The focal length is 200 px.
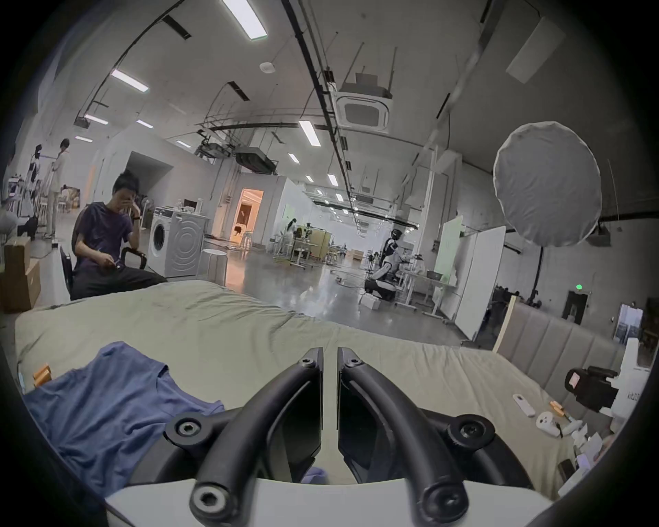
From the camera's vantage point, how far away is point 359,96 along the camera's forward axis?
2.27 m

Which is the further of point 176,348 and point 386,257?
point 386,257

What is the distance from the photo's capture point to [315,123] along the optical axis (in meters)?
4.29

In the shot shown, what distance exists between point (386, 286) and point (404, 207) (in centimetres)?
430.5

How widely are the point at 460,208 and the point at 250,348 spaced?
24.211ft

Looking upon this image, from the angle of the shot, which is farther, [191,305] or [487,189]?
[487,189]

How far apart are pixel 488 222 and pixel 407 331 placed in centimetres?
629.1

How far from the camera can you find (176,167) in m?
4.76

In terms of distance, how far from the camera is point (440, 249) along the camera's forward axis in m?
4.14

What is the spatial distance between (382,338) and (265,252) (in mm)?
6120

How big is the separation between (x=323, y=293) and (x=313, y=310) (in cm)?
103.3

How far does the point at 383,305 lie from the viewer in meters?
3.62

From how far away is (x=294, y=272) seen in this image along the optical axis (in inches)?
184.83

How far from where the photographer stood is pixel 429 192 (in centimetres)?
547.2

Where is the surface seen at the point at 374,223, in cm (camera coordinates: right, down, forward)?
(167.0, -151.4, 700.0)

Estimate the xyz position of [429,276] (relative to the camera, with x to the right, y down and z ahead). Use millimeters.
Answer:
(2007, 232, 3596)

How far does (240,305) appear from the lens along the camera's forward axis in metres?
0.89

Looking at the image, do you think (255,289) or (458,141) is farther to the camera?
(458,141)

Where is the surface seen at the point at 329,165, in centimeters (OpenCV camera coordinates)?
(-0.2, -390.6, 706.5)

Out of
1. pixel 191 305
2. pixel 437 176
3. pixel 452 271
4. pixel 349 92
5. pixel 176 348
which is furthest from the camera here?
pixel 437 176

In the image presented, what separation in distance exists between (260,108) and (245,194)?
3512 mm

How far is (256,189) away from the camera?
22.548ft

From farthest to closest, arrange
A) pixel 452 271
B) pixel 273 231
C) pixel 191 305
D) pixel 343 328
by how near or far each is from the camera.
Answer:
pixel 273 231, pixel 452 271, pixel 343 328, pixel 191 305
